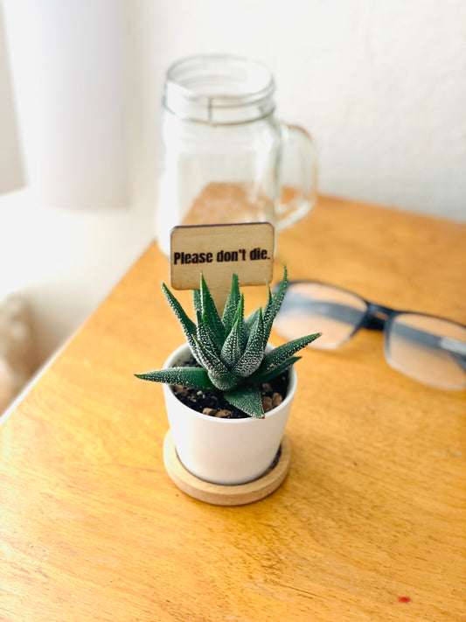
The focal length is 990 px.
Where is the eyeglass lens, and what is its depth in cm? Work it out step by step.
Location: (320, 313)
Opposite edges: (280, 311), (363, 317)
Size in pixels = sqrt((363 - 280)**2 + (317 - 311)**2) = 83 px
Actual size ~ 5.3 cm
Distance from the camera = focal length * actual size / size in pixels = 990 * 5.3 / 83 = 63.2 cm
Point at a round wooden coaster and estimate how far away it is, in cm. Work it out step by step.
Location: (226, 491)
Opposite edges: (170, 477), (283, 480)
Size in pixels = sqrt((283 - 170)**2 + (480 - 477)**2) = 113 px
Actual size ~ 5.6 cm
Distance from the camera = focal length * actual size / size in pixels = 990 * 5.6 / 113 = 49.1 cm
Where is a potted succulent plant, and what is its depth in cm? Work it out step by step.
Location: (228, 386)
Opposite edges: (223, 484), (233, 274)
Size in pixels = sqrt((233 - 223)**2 + (484 - 274)**2) = 210 px
Actual size ~ 9.9 cm
Distance from the camera = focal length * actual size / size in pixels = 990 * 9.9 / 210 = 46.7 cm
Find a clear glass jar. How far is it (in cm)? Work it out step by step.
Location: (229, 148)
Opposite edges: (198, 57), (253, 221)
Size in pixels = sqrt((253 - 198)**2 + (221 - 57)**2) = 173 px
Actual size ~ 11.4 cm
Distance from the camera = focal length * actual size / size in pixels = 990 * 11.4 / 173 = 65.2 cm
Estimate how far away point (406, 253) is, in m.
0.691
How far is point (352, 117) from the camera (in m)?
0.768
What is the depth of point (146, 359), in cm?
57.7
